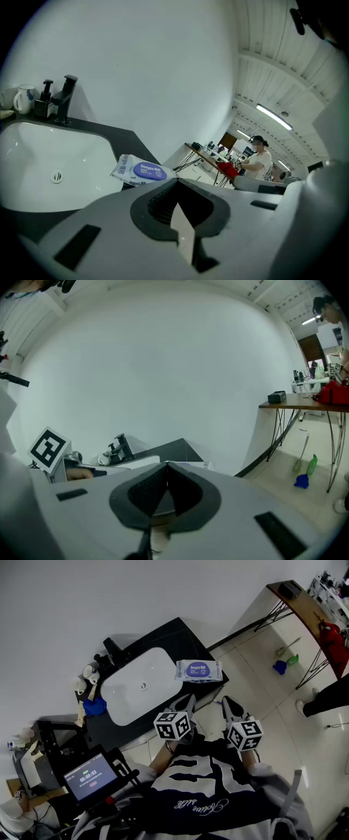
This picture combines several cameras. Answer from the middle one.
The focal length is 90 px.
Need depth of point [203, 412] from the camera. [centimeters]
It's about 67.5 centimeters away.
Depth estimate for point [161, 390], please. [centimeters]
Depth: 60.3 centimeters.
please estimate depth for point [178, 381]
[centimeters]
Looks like 61.9 centimeters.
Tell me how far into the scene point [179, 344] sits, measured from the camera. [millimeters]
Its depth is about 592 millimeters.
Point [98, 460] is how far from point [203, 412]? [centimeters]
About 82.4 centimeters, straight-line.
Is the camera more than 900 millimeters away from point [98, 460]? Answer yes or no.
no
